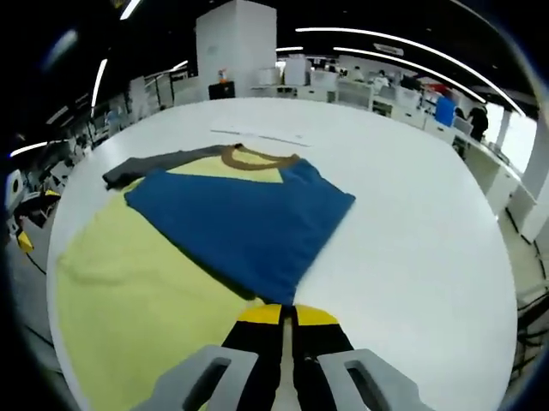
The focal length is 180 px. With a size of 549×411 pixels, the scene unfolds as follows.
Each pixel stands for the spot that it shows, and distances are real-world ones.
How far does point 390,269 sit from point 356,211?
0.246 ft

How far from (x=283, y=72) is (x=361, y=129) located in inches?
87.47

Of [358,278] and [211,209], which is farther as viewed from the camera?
[211,209]

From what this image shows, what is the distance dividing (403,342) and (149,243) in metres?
0.250

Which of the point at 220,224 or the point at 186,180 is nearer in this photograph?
the point at 220,224

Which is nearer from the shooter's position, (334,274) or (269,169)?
(334,274)

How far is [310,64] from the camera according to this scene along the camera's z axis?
1744 mm

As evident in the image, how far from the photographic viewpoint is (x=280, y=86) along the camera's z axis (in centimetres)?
197.1

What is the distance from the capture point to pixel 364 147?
32.6 cm

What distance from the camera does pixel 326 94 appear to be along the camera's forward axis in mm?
1755

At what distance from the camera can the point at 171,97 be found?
3709mm

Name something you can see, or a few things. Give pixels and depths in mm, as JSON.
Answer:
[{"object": "brown collar", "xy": [256, 158], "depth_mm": 270}, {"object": "blue sleeve", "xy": [244, 223], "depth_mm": 167}, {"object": "table", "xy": [412, 239], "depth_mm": 159}, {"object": "thin pale strip", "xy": [256, 134], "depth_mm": 370}]

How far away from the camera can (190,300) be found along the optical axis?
118 millimetres

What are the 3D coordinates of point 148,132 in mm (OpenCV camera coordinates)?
(-612, -398, 582)

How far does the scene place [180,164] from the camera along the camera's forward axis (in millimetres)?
274

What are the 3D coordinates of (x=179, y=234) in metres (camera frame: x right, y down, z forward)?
(-0.105, 0.014, 0.161)

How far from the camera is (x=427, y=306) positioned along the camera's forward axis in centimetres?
10.6

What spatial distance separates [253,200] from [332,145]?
0.722 ft
